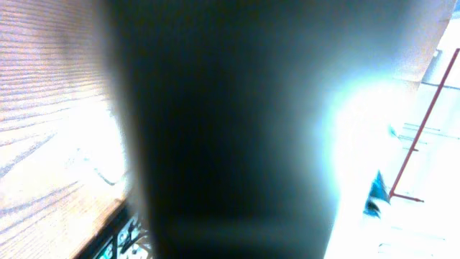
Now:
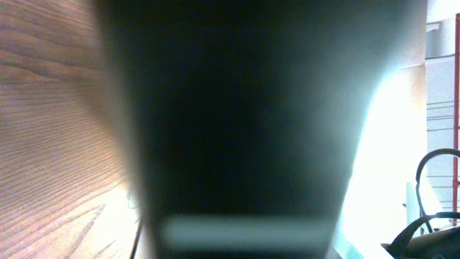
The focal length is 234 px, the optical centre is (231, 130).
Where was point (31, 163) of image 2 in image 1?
[72, 43]
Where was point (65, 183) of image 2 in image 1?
[92, 75]
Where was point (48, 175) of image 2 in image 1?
[82, 61]
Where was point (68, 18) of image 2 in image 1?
out of view
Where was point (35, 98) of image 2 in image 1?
out of view
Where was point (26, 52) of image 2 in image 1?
out of view
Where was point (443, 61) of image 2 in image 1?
[427, 88]
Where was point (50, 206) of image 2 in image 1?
[78, 91]
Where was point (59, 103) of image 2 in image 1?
out of view
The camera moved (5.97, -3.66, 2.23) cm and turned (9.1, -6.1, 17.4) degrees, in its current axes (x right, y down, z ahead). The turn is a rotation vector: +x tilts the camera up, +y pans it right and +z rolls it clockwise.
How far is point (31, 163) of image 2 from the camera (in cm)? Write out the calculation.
In image 1: (72, 43)
Lens distortion: small
Corrected for the turn = (72, 43) rotated by (-9.1, 6.1, -17.4) degrees = (98, 129)
Disparity in x = 98 - 31 = 67 px
Pixels from centre = 98 - 231 = -133 px
Depth = (focal length * move right - pixels from centre * move ahead) / disparity = (234 * 5.97 - (-133) * 2.23) / 67 = (1396.98 - (-296.59)) / 67 = 1693.57 / 67 = 25.3 cm
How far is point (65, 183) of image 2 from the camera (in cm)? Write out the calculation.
In image 1: (92, 75)
Lens distortion: small
Corrected for the turn = (92, 75) rotated by (-9.1, 6.1, -17.4) degrees = (121, 152)
Disparity in x = 121 - 65 = 56 px
Pixels from centre = 121 - 231 = -110 px
Depth = (focal length * move right - pixels from centre * move ahead) / disparity = (234 * 5.97 - (-110) * 2.23) / 56 = (1396.98 - (-245.3)) / 56 = 1642.28 / 56 = 29.3 cm
